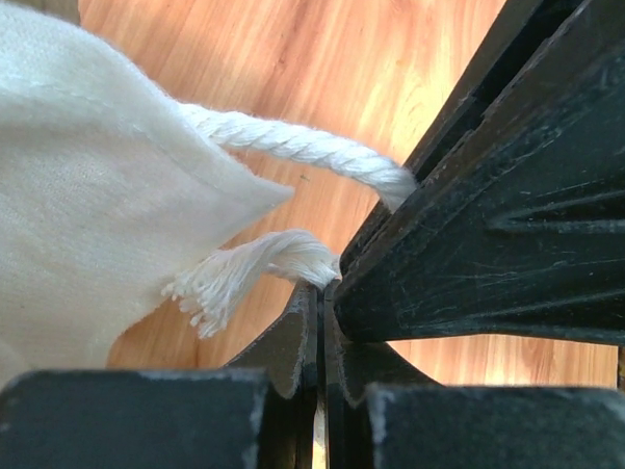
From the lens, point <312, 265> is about 5.0 inches away.
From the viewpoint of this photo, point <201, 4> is 8.1 inches away.
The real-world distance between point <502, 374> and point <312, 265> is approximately 6.4 inches.
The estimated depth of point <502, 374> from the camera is 9.3 inches.
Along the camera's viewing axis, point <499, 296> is 3.1 inches out.
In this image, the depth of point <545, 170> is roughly 2.4 inches.
